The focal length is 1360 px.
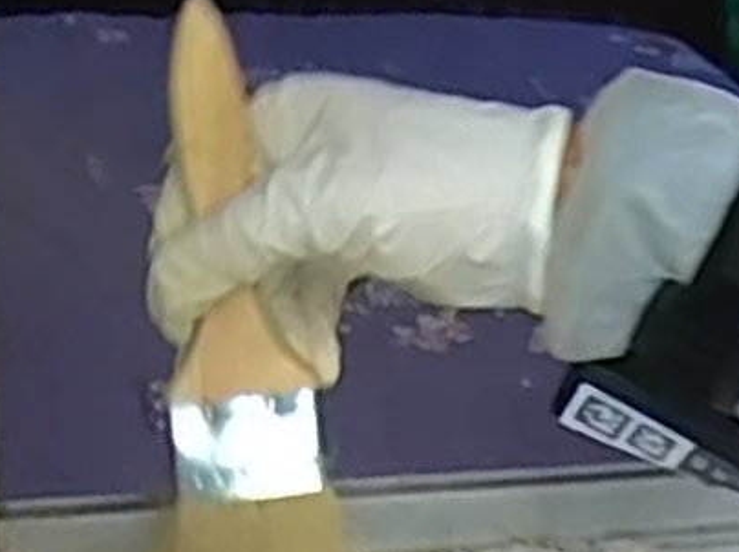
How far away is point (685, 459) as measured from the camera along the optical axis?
16.50 inches

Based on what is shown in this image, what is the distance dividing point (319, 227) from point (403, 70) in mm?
2547

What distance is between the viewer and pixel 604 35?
9.278 ft

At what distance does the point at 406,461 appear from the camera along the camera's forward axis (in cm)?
104.4

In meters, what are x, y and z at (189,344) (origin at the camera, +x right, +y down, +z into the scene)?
(-0.051, 0.020, 0.388)

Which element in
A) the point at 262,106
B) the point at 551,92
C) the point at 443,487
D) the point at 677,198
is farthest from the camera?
the point at 551,92

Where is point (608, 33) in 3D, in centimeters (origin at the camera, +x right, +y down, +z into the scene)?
(49.9, -50.7, 283.1)

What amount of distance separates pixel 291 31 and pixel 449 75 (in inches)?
14.11

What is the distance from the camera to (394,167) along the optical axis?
1.205 feet

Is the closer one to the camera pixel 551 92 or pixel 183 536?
pixel 183 536

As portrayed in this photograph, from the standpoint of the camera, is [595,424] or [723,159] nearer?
[723,159]

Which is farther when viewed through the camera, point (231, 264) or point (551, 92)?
point (551, 92)

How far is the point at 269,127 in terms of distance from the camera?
15.34 inches

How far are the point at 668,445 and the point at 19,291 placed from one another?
142.0cm

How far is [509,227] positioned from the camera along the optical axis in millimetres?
372

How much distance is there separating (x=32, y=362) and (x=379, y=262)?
1405 millimetres

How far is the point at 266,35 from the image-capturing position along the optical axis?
266.8 cm

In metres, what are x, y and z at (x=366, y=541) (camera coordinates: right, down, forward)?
(-0.001, 0.094, 0.482)

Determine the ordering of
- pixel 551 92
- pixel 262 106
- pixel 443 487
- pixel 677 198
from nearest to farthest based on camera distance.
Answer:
pixel 677 198
pixel 262 106
pixel 443 487
pixel 551 92

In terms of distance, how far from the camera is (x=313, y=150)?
0.377 m

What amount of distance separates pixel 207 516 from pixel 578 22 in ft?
8.491

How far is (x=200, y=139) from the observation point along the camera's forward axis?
0.389 metres
